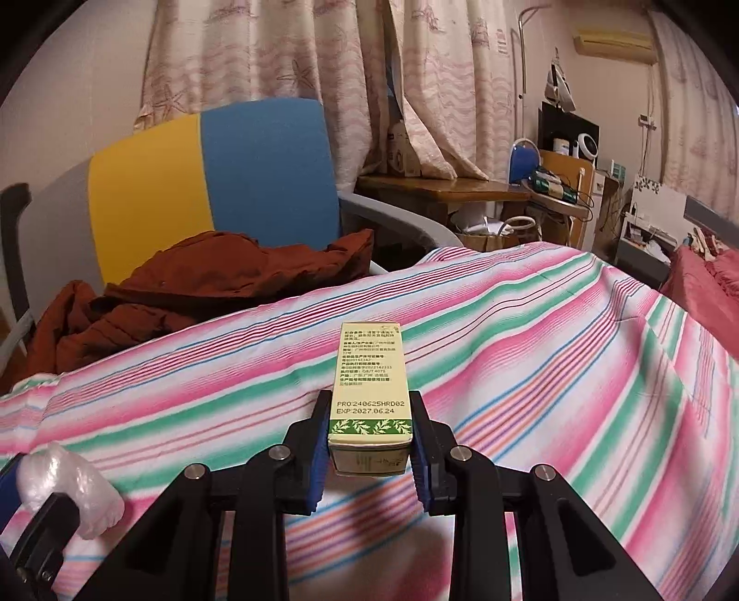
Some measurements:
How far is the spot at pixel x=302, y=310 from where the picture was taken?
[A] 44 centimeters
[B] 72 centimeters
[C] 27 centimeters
[C]
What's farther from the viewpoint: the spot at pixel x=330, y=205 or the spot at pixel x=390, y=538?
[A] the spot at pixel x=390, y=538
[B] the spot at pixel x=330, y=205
[B]
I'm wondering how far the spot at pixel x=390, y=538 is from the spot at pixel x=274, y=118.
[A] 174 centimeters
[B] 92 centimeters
[B]
